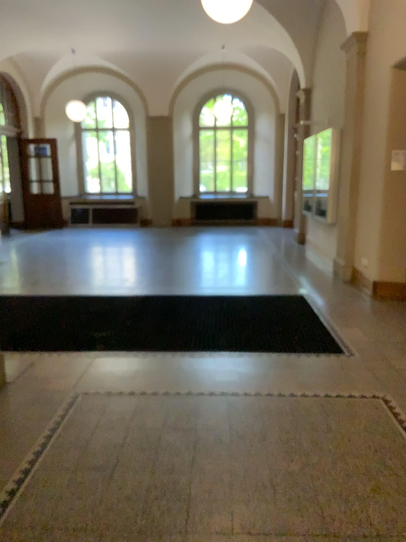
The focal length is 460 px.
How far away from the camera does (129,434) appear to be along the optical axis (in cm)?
267

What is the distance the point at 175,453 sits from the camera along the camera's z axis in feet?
8.14

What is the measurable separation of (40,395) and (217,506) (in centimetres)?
159

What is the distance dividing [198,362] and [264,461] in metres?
1.35

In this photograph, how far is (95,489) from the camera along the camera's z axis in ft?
7.23

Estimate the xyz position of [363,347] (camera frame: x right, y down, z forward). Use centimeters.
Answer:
(139, 71, 396)

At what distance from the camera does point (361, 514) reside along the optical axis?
202 centimetres

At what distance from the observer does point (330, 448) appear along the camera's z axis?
98.5 inches

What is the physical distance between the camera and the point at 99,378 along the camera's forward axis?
340 centimetres

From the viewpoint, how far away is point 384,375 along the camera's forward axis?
3422mm

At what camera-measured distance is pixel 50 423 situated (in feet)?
9.15

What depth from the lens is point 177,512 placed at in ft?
6.72

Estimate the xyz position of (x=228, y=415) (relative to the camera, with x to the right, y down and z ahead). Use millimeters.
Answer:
(164, 935, 2867)

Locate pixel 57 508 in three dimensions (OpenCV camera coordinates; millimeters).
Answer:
(-656, 1097, 2076)

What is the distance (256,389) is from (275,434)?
56 cm
